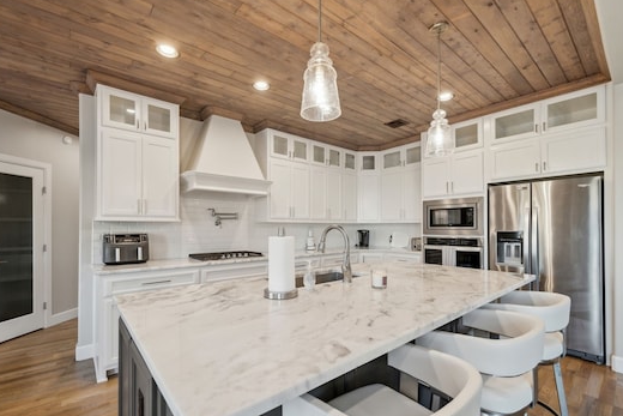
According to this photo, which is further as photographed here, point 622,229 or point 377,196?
point 377,196

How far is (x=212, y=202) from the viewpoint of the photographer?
3.74 meters

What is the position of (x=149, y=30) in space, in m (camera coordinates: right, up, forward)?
(-1.09, 1.18, 2.07)

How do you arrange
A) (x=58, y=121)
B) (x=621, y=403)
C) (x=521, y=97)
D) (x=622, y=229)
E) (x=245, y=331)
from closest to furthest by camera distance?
1. (x=245, y=331)
2. (x=621, y=403)
3. (x=622, y=229)
4. (x=521, y=97)
5. (x=58, y=121)

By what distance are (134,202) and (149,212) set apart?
16 cm

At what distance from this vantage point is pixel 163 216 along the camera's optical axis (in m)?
3.02

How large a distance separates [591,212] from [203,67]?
3.60m

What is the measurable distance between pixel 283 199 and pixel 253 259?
102cm

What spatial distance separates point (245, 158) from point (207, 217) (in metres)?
0.85

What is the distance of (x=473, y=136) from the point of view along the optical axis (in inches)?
141

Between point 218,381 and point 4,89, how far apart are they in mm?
3872

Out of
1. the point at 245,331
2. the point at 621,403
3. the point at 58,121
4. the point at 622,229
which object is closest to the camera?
the point at 245,331

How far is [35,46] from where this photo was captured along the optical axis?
2209mm

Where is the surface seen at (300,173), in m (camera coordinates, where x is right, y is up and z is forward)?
(-0.16, 0.47, 4.22)

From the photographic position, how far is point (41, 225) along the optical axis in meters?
3.71

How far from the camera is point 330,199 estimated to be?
457 cm

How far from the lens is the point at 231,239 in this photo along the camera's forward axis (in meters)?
3.86

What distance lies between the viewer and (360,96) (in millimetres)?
3117

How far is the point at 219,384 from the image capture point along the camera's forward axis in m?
0.65

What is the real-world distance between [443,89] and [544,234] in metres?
1.70

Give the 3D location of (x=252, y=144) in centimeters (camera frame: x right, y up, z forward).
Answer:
(-80, 84, 410)

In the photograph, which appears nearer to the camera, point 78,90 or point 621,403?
point 621,403

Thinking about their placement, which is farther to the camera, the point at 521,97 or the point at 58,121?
the point at 58,121
